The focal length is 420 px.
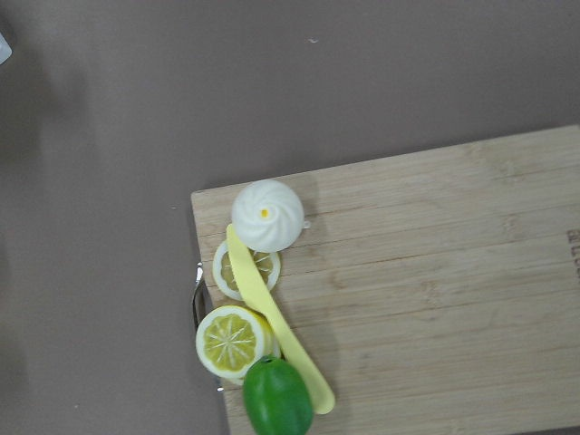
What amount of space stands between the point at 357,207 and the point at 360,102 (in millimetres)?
96

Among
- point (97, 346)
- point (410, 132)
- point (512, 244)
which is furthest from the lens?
point (97, 346)

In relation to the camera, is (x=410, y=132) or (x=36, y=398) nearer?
(x=410, y=132)

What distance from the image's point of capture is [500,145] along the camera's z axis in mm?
347

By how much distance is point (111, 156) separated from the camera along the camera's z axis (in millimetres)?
403

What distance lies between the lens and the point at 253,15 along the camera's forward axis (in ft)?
1.288

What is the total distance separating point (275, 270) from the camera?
35.9cm

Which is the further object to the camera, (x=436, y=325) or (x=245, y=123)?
(x=245, y=123)

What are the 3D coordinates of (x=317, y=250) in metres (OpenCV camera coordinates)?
(0.023, 0.026, 0.360)

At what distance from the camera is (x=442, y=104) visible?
0.367 m

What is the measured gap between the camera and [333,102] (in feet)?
1.243

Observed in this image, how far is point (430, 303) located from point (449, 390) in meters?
0.072

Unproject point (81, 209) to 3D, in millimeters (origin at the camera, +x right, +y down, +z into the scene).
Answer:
(-200, -10, 404)

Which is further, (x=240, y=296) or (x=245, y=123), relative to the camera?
(x=245, y=123)

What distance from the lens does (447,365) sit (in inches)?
13.57

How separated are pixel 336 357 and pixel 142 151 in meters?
0.258

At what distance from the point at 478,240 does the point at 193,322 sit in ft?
0.846

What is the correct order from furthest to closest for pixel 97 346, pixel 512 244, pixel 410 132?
pixel 97 346
pixel 410 132
pixel 512 244

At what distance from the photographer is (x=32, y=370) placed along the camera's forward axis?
401 millimetres

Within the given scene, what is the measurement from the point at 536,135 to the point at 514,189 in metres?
0.049

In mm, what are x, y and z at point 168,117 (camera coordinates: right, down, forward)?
(-115, -97, 398)

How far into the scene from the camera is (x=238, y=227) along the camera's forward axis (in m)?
0.338

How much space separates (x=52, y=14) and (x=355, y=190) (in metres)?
0.350
